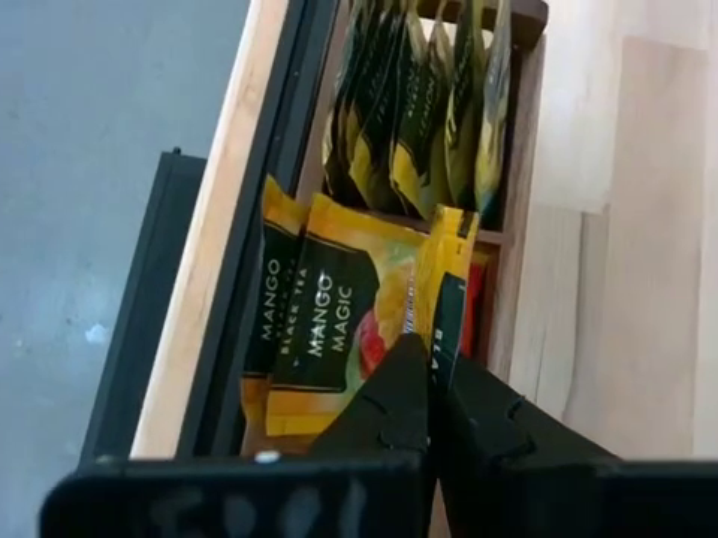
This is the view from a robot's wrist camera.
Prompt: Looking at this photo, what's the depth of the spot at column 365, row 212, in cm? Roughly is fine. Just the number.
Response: 15

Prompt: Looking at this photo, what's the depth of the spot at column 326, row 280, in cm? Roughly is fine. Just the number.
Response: 14

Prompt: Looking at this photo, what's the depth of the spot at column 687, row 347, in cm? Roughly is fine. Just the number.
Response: 20

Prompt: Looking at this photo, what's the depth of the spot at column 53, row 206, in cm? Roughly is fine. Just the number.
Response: 108

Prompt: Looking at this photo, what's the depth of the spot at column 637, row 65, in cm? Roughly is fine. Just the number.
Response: 23

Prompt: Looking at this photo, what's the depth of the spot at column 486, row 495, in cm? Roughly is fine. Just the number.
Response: 6

